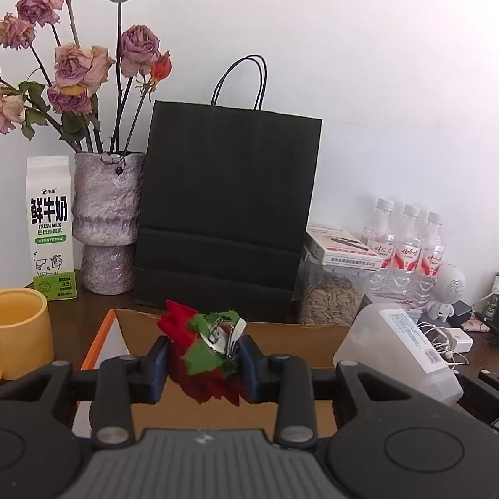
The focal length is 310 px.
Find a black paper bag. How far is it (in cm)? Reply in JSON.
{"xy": [224, 212], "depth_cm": 46.4}
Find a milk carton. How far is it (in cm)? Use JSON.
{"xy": [52, 229], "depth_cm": 44.6}
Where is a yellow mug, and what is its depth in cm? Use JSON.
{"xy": [10, 338], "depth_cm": 27.9}
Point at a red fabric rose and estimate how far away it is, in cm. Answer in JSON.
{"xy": [184, 321], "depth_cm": 13.9}
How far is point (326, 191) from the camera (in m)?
0.535
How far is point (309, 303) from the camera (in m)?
0.485
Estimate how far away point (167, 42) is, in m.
0.475
